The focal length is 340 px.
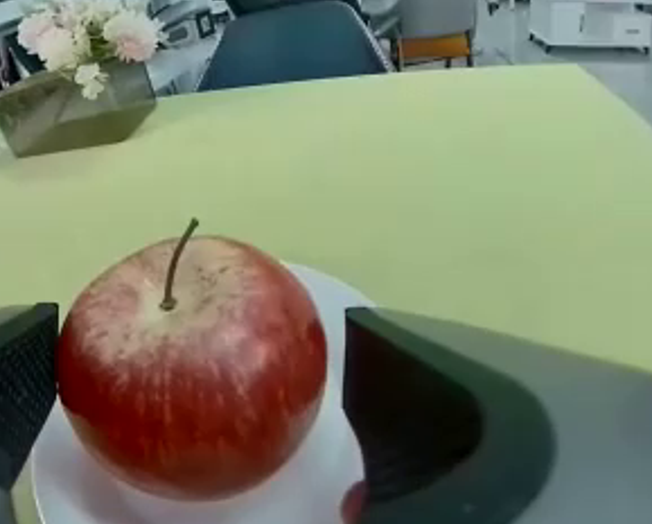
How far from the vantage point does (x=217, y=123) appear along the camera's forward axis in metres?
0.340

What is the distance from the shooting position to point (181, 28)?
1.302 meters

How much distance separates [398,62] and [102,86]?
52.30 inches

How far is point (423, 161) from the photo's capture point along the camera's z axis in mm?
262

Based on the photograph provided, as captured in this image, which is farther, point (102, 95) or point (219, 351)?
point (102, 95)

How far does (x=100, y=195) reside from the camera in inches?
10.02

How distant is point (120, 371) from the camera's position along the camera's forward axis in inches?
2.56

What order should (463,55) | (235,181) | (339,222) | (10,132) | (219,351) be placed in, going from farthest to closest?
(463,55), (10,132), (235,181), (339,222), (219,351)

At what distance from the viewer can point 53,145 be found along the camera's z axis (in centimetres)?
32.2

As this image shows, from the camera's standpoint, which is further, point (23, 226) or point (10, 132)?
point (10, 132)

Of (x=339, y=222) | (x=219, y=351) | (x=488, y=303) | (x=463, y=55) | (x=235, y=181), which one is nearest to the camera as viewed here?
(x=219, y=351)

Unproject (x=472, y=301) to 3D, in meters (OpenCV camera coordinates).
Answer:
(0.071, 0.021, 0.178)

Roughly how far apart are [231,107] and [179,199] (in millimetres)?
185

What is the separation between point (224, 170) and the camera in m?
0.271

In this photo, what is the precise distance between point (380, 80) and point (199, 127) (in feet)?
0.721

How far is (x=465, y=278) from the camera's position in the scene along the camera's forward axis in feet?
0.616

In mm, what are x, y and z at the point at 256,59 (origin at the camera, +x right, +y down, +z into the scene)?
(-120, -404, 604)

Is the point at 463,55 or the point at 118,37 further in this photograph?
the point at 463,55

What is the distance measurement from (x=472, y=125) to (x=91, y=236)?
32.8 centimetres

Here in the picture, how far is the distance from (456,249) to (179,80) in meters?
1.343

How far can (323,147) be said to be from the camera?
0.940 feet

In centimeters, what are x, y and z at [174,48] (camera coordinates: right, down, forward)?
(-70.1, -104.9, 134.6)

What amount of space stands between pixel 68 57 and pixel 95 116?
9.3 centimetres
